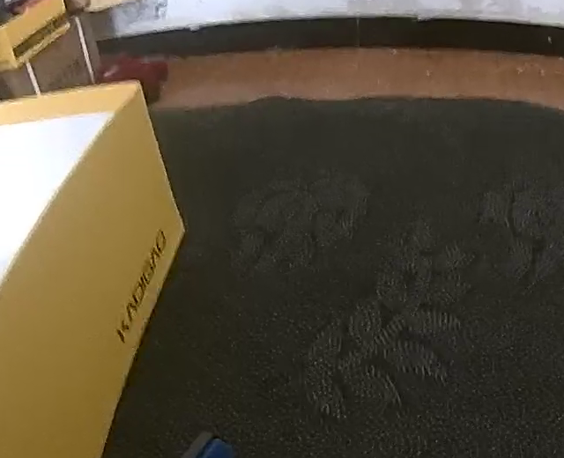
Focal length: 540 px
the dark floral cloth at (x=491, y=328) depth (from camera) - 26.4 cm
lens-to-yellow box at (x=5, y=328) distance - 18.7 cm
the dark floral cloth at (x=491, y=328) distance from pixel (x=468, y=22) - 141.6 cm
camera-to-pixel (x=335, y=407) distance - 24.8 cm
depth margin pixel (x=380, y=88) over pixel (x=486, y=201) - 105.2 cm
further back: pixel (x=199, y=310) or pixel (x=304, y=79) - pixel (x=304, y=79)
